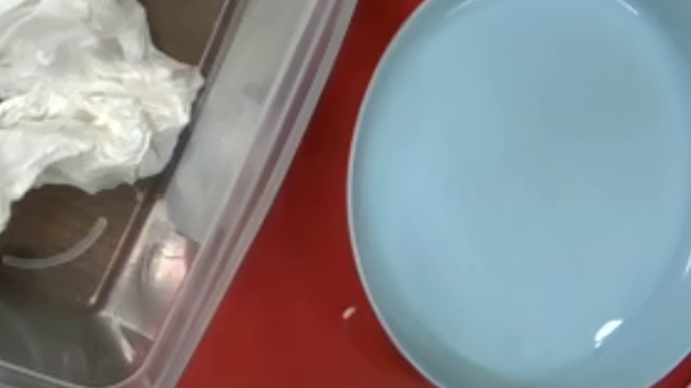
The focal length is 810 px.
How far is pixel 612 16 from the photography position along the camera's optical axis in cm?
34.7

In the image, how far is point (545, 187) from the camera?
0.343 meters

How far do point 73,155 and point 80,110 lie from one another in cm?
1.4

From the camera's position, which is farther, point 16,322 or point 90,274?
point 90,274

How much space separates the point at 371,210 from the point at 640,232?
0.125 metres

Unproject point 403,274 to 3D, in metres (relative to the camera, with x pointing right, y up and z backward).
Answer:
(0.022, -0.032, -0.320)

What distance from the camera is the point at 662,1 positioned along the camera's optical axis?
0.344 m

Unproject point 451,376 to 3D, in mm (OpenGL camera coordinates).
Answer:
(41, -72, -317)

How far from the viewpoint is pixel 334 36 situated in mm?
207

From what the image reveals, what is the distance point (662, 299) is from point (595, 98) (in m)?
0.092

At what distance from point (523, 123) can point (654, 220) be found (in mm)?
77

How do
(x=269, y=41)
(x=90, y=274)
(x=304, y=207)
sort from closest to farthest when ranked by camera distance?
(x=269, y=41)
(x=90, y=274)
(x=304, y=207)

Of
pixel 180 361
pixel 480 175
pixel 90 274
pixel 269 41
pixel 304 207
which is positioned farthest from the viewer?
pixel 480 175

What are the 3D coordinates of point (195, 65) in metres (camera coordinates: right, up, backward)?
(-0.054, 0.045, -0.290)

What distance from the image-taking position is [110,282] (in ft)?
0.915

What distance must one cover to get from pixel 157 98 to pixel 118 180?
0.100 feet

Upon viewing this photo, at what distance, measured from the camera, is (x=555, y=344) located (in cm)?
34.7

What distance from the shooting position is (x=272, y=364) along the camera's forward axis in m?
0.303

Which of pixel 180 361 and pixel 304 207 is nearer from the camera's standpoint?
pixel 180 361

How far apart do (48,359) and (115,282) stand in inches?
3.17

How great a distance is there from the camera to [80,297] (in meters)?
0.276

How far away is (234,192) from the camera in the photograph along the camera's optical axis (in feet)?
0.651

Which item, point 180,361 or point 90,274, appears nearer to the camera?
point 180,361
